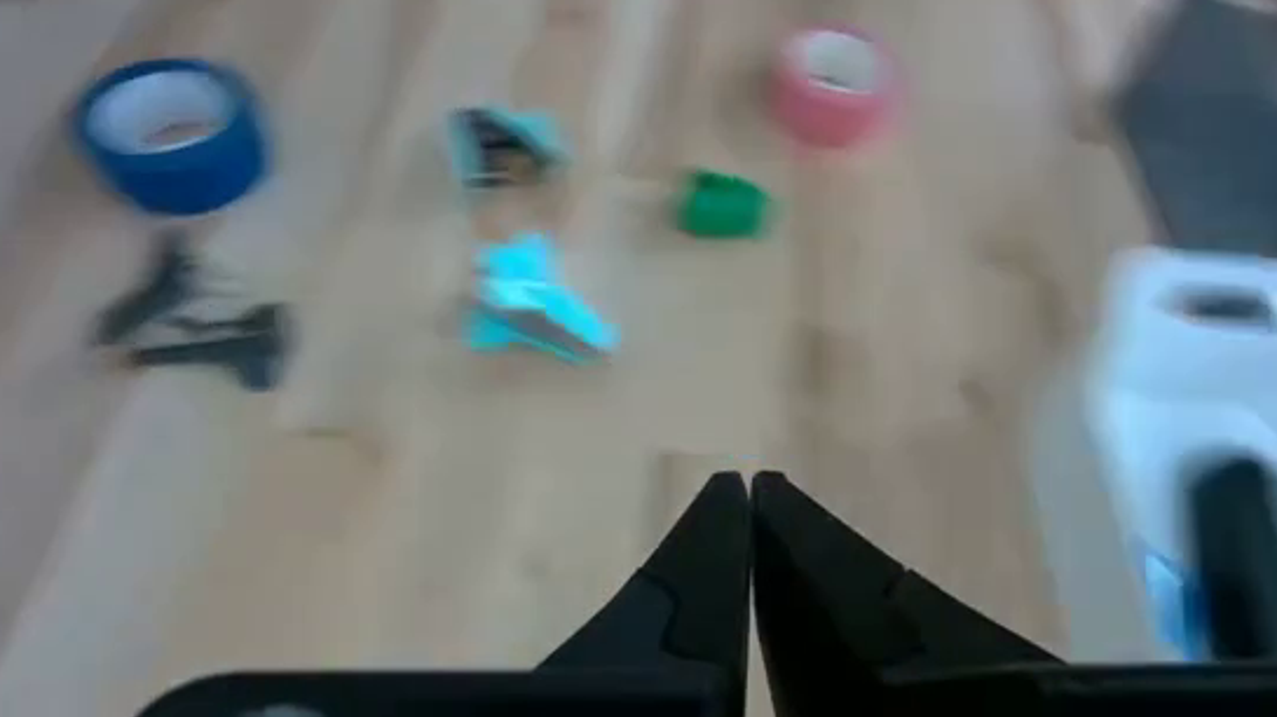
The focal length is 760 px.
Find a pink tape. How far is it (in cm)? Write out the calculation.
Pixel: (840, 73)
Endpoints: (776, 86), (898, 86)
Size in the image = 898 − 776 = 122 px
Actual size ≈ 5.7 cm
Depth = focal length × actual size / size in the image = 760 × 5.7 / 122 = 35.5 cm
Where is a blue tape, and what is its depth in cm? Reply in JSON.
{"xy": [188, 176], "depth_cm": 28.0}
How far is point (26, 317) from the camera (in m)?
0.264
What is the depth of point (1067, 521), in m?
0.261
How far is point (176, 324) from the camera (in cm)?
27.0
